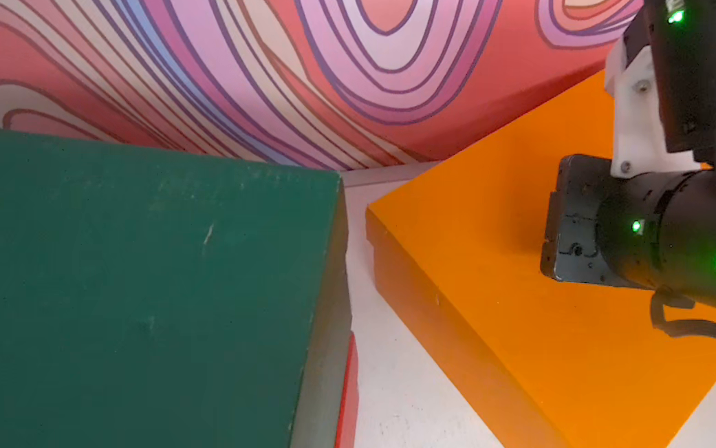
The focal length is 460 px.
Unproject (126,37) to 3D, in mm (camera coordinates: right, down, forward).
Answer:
(-165, -128, 427)

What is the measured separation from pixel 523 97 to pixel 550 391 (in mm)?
339

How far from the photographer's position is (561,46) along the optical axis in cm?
46.4

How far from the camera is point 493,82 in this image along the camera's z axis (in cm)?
48.7

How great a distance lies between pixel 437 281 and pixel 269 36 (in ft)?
0.810

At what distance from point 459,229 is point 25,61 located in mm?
343

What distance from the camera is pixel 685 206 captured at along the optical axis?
0.172 m

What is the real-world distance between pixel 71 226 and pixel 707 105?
230 millimetres

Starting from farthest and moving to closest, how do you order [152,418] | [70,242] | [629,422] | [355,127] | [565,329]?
[355,127] > [565,329] > [629,422] > [70,242] > [152,418]

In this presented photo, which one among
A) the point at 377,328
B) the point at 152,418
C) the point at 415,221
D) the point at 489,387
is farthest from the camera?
the point at 377,328

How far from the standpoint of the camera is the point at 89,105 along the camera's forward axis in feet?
1.525

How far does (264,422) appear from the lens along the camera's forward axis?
149 millimetres

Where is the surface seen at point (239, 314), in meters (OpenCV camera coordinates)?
(-0.038, 0.030, 0.170)

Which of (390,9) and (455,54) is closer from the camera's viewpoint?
(390,9)

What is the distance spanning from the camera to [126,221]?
194 mm

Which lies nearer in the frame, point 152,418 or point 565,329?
point 152,418

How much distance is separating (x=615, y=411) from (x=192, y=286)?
24.6 centimetres

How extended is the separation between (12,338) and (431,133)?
42.5 centimetres

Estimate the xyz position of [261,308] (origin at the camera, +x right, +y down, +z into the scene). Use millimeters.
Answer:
(-31, 28, 171)

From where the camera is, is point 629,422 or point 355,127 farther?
point 355,127

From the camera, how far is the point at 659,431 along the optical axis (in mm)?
244

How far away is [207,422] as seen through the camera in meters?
0.151

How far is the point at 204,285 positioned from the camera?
0.177 metres
